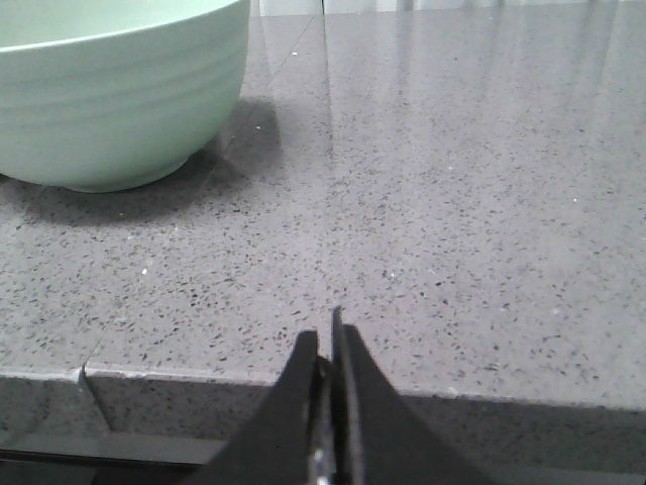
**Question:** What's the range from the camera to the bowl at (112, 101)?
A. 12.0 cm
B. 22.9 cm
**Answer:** B

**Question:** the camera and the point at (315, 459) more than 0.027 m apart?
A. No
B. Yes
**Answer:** B

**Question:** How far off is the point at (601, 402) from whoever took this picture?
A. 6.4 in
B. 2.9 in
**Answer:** A

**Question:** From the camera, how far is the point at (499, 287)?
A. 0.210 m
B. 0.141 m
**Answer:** A

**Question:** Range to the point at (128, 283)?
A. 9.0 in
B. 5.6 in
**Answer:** A

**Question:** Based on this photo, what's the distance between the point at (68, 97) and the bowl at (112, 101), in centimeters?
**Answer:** 1.8 cm

